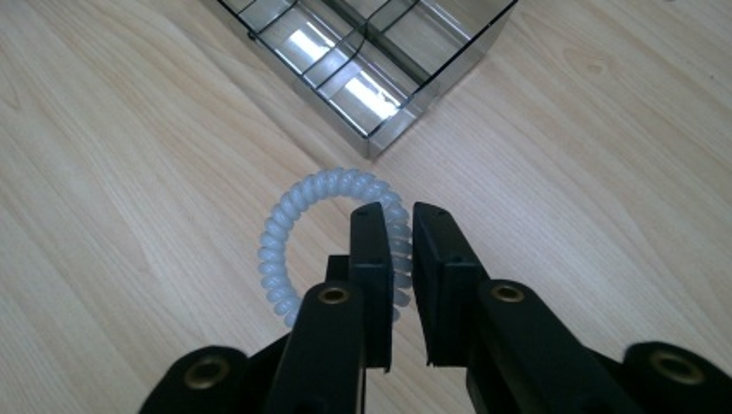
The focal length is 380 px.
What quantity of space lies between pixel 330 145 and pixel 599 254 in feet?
0.58

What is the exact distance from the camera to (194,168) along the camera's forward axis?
9.19 inches

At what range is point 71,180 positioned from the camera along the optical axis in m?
0.23

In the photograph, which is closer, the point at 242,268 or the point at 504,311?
the point at 504,311

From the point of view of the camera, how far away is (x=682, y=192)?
234 mm

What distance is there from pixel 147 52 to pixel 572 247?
0.30 m

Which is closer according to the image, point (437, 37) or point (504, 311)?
point (504, 311)

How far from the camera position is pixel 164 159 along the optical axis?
0.769ft

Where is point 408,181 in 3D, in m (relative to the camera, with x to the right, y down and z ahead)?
(0.027, -0.015, 0.233)

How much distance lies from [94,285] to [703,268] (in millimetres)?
362

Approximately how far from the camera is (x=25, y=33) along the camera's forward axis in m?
0.25

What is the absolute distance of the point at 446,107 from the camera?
244 millimetres

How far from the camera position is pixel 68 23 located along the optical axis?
25.5 cm

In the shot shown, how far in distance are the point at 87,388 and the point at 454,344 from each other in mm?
226

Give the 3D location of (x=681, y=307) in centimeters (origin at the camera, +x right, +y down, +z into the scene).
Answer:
(18.6, 6.0, 21.9)

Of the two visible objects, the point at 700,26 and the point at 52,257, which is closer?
the point at 52,257

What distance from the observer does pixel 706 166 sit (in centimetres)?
23.8

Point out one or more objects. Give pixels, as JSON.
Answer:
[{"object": "pale coiled ring", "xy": [297, 211]}]
